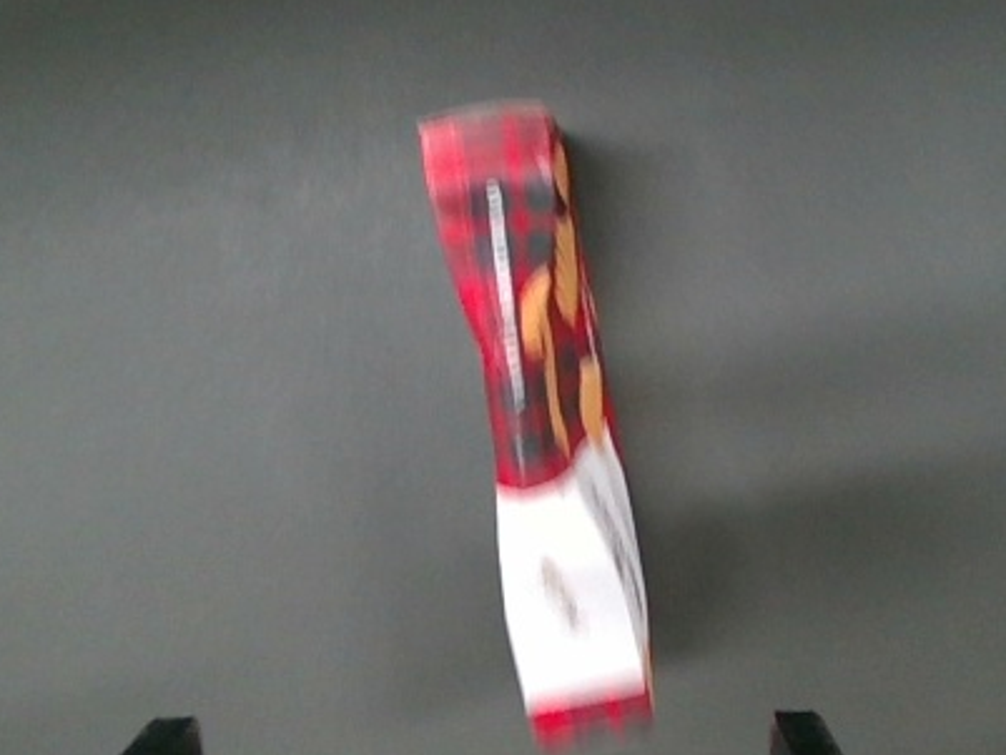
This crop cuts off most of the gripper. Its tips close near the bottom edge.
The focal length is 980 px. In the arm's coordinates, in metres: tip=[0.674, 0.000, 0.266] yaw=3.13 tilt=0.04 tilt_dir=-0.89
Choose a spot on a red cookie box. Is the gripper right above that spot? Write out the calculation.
Red cookie box: pixel (550, 447)
Where the gripper would land: (524, 511)
Offset right in the image ≈ 0.009 m
Offset up in the image ≈ 0.020 m
Image right, in the arm's axes = (cos(yaw), sin(yaw)) = (cos(3.13), sin(3.13)) = (-1.000, 0.012)
Image up, in the arm's axes = (-sin(yaw), cos(yaw)) = (-0.012, -1.000)
Move = offset right · image right + offset up · image up = 0.009 · (-1.000, 0.012) + 0.020 · (-0.012, -1.000) = (-0.009, -0.020) m
Target = tip + move = (0.674, 0.000) + (-0.009, -0.020) = (0.665, -0.020) m
Length of the move = √((-0.009)² + (-0.020)²) = 0.022 m
Lined up (within 0.02 m)? 0.022 ≥ 0.02, so no
